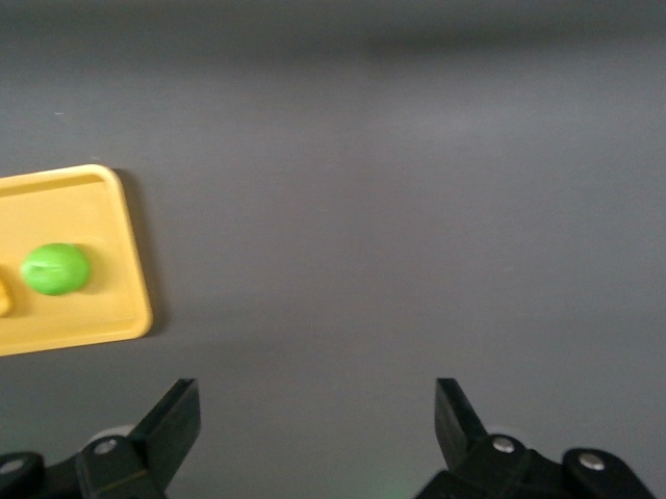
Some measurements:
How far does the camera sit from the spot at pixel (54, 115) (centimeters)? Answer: Around 58.2 cm
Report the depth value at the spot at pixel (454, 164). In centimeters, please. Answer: Around 58.0 cm
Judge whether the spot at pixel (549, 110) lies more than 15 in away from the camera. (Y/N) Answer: Y
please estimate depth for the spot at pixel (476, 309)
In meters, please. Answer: Around 0.617 m
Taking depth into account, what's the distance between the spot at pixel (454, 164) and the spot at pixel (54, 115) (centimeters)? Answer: Around 58.5 cm
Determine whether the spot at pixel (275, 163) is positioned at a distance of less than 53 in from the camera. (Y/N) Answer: Y
